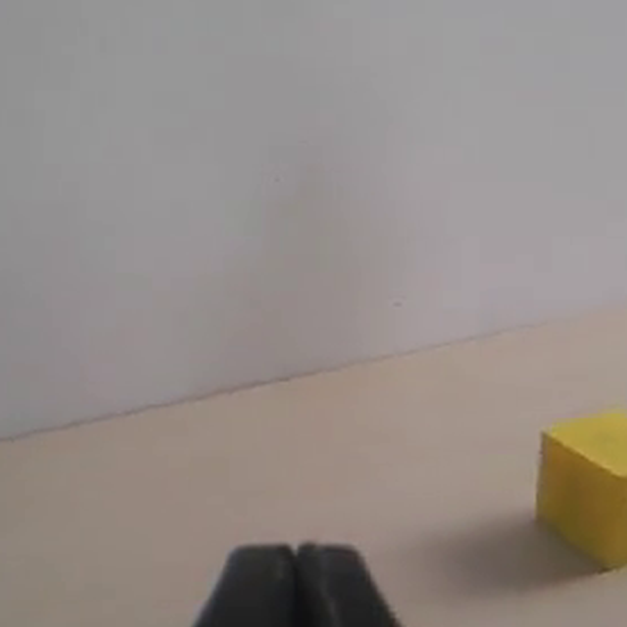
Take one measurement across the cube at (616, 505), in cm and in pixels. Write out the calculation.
Actual span ≈ 9.3 cm
Edge pixels: (616, 412), (616, 566)
Apparent span = 566 - 412 = 154 px
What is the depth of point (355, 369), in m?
0.855
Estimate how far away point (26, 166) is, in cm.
68.7
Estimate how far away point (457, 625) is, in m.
0.570
